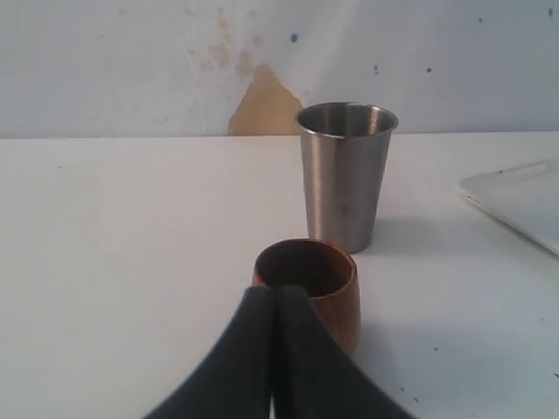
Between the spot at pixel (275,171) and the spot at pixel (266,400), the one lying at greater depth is the spot at pixel (275,171).
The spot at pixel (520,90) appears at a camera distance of 73.6 centimetres.
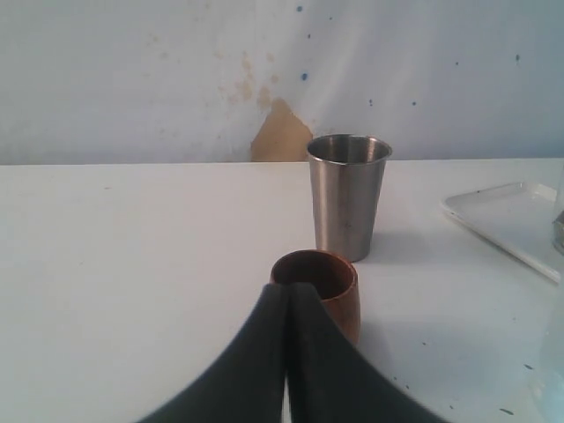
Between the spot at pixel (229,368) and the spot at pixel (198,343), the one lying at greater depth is the spot at pixel (198,343).
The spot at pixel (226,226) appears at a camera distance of 55.2 centimetres.
